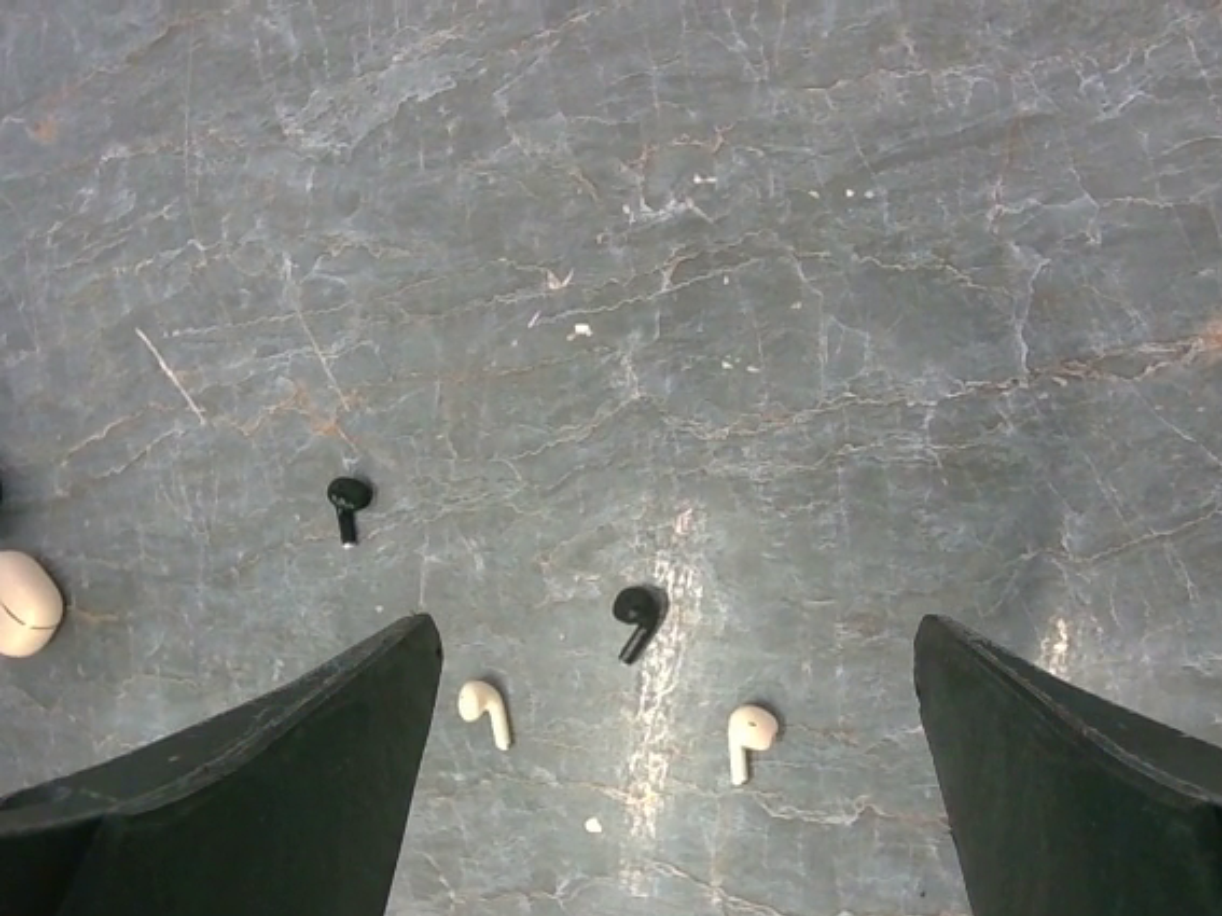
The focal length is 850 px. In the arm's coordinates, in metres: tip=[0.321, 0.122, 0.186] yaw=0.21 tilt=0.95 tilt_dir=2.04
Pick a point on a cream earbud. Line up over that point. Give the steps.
Cream earbud: pixel (481, 699)
Going straight down, the gripper lands at: (837, 593)
Offset right in the picture ≈ -0.148 m
Offset up in the picture ≈ -0.045 m
Picture right, in the arm's axes = (cos(yaw), sin(yaw)) = (cos(0.21), sin(0.21)) = (0.978, 0.208)
Picture up, in the arm's axes = (-sin(yaw), cos(yaw)) = (-0.208, 0.978)
Move = offset right * picture right + offset up * picture up = -0.148 * (0.978, 0.208) + (-0.045) * (-0.208, 0.978) = (-0.135, -0.075) m
New position = tip + move = (0.321, 0.122) + (-0.135, -0.075) = (0.186, 0.047) m
Length of the move = sqrt((-0.135)^2 + (-0.075)^2) = 0.154 m
Lined up before moving (within 0.02 m)? 0.154 >= 0.02, so no
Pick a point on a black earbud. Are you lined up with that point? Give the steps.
Black earbud: pixel (639, 604)
Going straight down, the gripper lands at: (837, 593)
Offset right in the picture ≈ -0.076 m
Offset up in the picture ≈ -0.004 m
Picture right, in the arm's axes = (cos(yaw), sin(yaw)) = (cos(0.21), sin(0.21)) = (0.978, 0.208)
Picture up, in the arm's axes = (-sin(yaw), cos(yaw)) = (-0.208, 0.978)
Move = offset right * picture right + offset up * picture up = -0.076 * (0.978, 0.208) + (-0.004) * (-0.208, 0.978) = (-0.073, -0.020) m
New position = tip + move = (0.321, 0.122) + (-0.073, -0.020) = (0.248, 0.102) m
Length of the move = sqrt((-0.073)^2 + (-0.020)^2) = 0.076 m
Lined up (within 0.02 m)? 0.076 >= 0.02, so no
